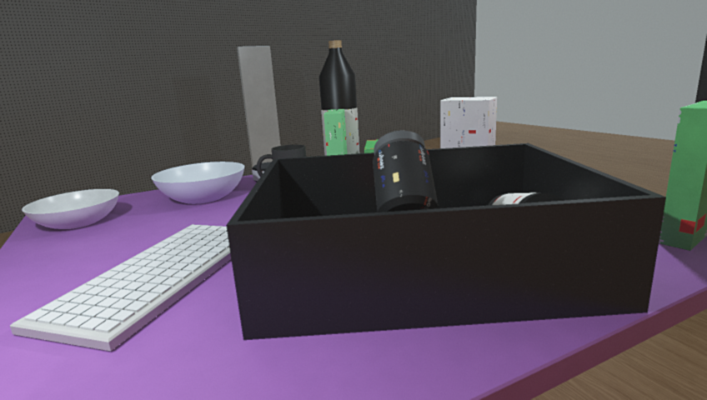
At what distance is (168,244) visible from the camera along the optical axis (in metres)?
0.637

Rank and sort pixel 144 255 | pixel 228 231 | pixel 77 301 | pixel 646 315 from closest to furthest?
pixel 228 231 → pixel 646 315 → pixel 77 301 → pixel 144 255

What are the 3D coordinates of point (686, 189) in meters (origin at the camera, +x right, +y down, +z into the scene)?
(0.417, -0.013, 0.544)

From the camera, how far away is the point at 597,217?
1.309 feet

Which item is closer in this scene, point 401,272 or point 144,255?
point 401,272

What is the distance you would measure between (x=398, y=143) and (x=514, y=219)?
0.477 ft

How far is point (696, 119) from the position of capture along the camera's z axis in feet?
1.706

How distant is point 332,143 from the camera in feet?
3.113

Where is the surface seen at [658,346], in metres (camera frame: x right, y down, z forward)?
(0.927, 0.445, 1.319)

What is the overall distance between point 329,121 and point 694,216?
2.120 ft

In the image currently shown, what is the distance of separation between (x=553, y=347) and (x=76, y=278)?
0.581m

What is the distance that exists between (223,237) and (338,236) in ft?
1.014

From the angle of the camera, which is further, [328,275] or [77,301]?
[77,301]

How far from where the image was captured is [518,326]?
421 millimetres

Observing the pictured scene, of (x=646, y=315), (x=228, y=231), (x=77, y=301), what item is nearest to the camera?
(x=228, y=231)

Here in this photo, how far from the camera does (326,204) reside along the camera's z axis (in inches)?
27.23

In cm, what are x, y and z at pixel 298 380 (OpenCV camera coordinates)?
(-4.7, 15.2, 36.4)

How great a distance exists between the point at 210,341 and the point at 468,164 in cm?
45.4

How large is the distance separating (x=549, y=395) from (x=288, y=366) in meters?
1.032

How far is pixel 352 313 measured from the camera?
16.50 inches

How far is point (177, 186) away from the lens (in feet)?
2.716

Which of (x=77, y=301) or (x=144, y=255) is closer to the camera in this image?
(x=77, y=301)

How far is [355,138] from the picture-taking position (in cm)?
105.9
